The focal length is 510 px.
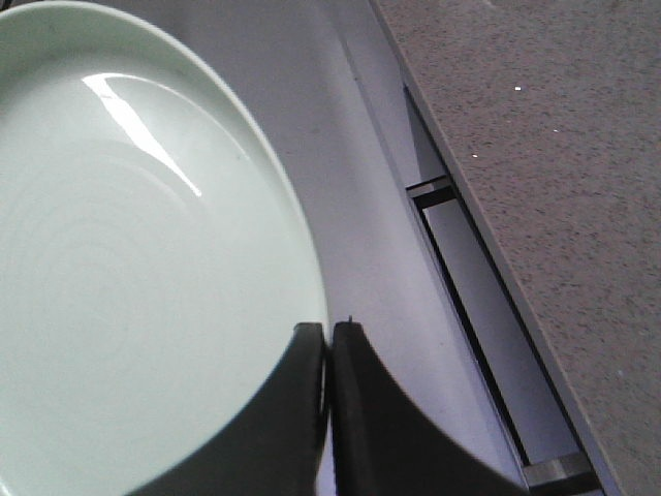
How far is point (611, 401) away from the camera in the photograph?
32.6 cm

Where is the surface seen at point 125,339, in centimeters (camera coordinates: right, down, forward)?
(-6.9, 3.8, 17.3)

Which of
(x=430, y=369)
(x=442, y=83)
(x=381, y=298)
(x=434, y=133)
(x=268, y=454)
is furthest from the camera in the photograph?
(x=381, y=298)

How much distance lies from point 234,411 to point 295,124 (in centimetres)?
168.6

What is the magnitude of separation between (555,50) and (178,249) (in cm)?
49.1

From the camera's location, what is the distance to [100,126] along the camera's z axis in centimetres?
18.3

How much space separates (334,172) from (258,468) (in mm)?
1551

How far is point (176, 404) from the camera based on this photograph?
0.17m

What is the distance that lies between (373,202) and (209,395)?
4.394ft

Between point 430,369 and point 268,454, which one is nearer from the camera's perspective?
point 268,454

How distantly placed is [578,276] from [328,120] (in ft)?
4.75

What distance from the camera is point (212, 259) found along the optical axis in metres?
0.17

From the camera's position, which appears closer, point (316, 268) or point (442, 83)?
point (316, 268)

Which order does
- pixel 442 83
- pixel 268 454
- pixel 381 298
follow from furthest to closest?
pixel 381 298 → pixel 442 83 → pixel 268 454

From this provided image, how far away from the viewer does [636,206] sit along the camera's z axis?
1.321 ft

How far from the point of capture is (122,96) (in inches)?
7.16

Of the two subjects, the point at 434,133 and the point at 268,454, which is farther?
the point at 434,133

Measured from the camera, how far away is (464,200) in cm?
45.1

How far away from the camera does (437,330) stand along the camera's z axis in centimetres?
119.5

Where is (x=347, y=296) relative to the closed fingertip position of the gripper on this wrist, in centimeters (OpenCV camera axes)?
(4.2, 14.8, 120.2)

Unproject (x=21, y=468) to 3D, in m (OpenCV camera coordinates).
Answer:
(-0.106, 0.083, 0.177)

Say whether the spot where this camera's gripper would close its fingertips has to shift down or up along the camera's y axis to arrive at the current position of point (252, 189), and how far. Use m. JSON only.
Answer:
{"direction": "up", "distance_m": 0.042}

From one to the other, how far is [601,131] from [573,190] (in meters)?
0.07

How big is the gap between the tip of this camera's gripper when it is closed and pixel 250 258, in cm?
5.5

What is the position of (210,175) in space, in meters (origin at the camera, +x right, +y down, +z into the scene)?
(-0.040, -0.017, 0.170)

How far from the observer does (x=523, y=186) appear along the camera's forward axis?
440 millimetres

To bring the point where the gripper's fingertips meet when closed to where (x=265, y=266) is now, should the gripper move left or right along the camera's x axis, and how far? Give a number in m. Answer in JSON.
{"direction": "left", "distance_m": 0.021}
